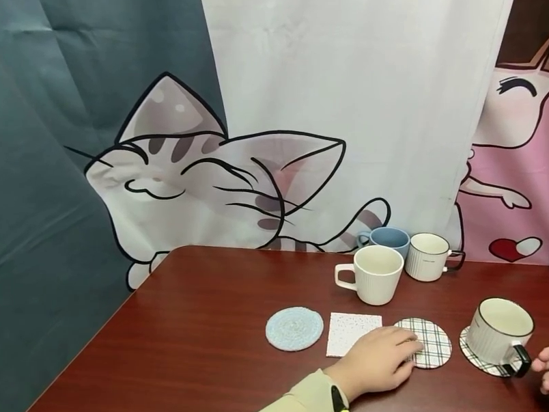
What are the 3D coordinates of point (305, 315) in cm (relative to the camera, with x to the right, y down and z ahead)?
(6.2, 23.9, 61.8)

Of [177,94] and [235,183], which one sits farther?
[235,183]

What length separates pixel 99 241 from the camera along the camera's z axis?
0.639 meters

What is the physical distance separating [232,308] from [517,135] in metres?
0.693

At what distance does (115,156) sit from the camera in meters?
0.704

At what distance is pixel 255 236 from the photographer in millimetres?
822

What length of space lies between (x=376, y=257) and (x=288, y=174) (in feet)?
0.893

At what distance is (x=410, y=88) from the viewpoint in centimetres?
55.5

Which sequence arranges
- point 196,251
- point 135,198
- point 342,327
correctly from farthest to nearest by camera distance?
point 196,251, point 135,198, point 342,327

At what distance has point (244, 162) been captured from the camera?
2.317 feet

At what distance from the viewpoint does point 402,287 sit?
671mm

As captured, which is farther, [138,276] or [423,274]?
[138,276]

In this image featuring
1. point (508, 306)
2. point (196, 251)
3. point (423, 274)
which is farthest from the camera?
point (196, 251)

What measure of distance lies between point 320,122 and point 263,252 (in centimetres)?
41.6

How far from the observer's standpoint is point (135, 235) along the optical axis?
2.497 feet

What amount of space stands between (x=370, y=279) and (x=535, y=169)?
0.426 metres

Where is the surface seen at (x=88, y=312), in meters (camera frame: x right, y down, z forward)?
(-0.329, 0.214, 0.638)

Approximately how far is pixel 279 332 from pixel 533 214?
24.23 inches

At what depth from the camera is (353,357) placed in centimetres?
47.5

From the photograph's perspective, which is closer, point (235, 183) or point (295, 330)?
point (295, 330)

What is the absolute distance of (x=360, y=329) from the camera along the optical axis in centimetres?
57.3

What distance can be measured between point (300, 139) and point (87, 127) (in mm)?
388

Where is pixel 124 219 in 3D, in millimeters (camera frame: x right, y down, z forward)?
(-307, 33, 734)
